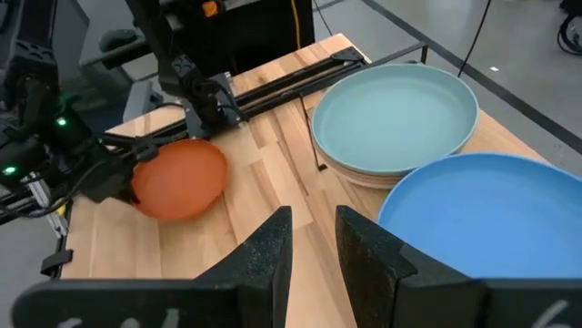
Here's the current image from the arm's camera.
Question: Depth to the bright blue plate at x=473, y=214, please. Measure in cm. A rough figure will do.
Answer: 29 centimetres

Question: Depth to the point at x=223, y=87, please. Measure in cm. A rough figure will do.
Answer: 70 centimetres

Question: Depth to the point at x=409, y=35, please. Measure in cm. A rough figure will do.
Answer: 225 centimetres

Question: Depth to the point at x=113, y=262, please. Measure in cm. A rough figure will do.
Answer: 54 centimetres

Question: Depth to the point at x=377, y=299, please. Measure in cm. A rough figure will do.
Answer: 7 centimetres

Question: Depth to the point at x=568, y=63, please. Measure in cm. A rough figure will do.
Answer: 174 centimetres

